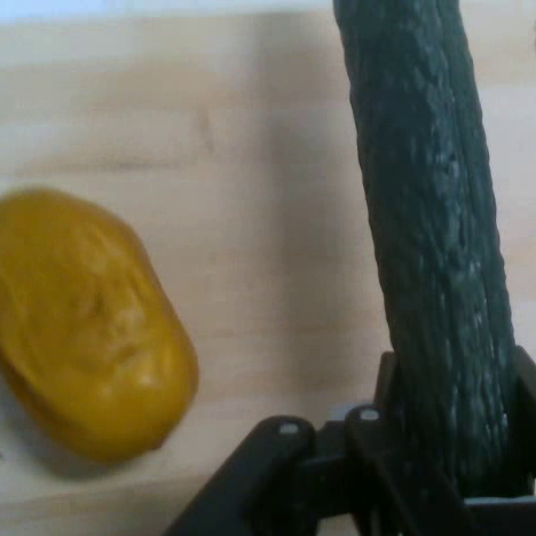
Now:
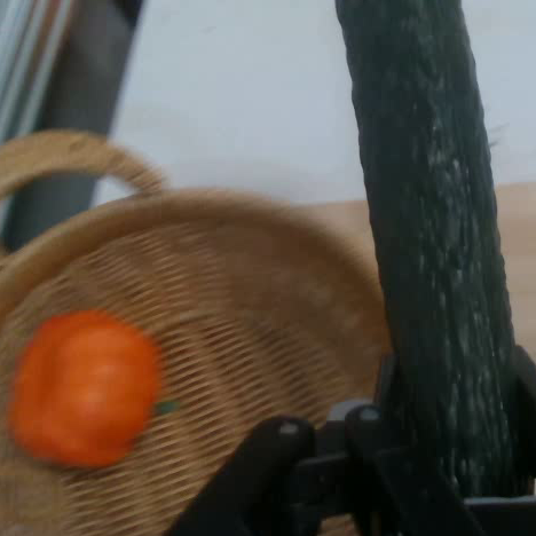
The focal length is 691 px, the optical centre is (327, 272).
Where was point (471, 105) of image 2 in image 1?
moved
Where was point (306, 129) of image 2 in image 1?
out of view
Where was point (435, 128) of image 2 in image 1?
moved
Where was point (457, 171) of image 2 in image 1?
moved
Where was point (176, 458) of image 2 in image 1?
out of view
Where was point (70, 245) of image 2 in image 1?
out of view
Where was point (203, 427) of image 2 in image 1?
out of view
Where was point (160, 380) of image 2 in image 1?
out of view
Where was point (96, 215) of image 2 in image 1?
out of view
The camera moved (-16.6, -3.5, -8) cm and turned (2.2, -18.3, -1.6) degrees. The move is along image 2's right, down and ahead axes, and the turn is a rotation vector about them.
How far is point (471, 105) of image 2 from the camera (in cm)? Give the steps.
In image 1: it moved, so can't triangulate
Depth ≈ 15.7 cm
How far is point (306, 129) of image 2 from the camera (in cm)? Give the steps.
In image 1: out of view, so can't triangulate
Depth ≈ 44.5 cm
